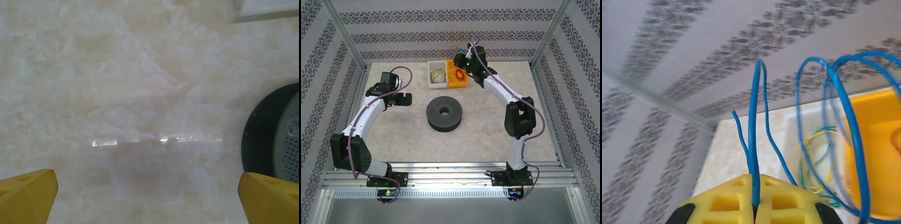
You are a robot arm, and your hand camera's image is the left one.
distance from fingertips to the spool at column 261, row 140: 8.7 inches.
